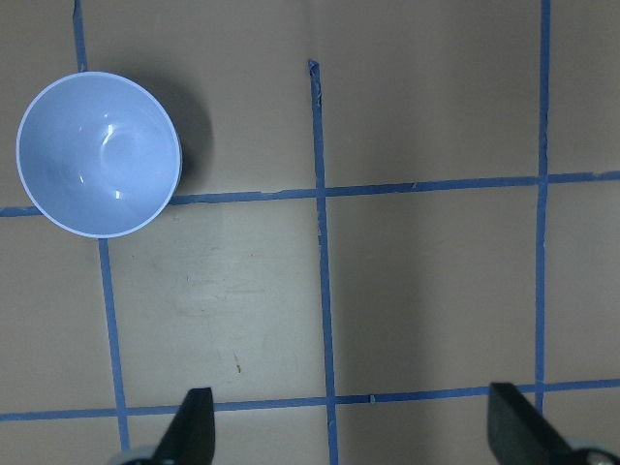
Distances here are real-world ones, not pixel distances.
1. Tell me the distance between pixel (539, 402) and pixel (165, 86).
about 21.6 inches
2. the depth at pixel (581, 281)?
about 19.8 inches
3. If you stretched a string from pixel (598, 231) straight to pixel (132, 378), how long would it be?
about 21.6 inches
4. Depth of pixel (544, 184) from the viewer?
about 19.3 inches
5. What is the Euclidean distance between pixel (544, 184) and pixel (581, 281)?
about 4.6 inches
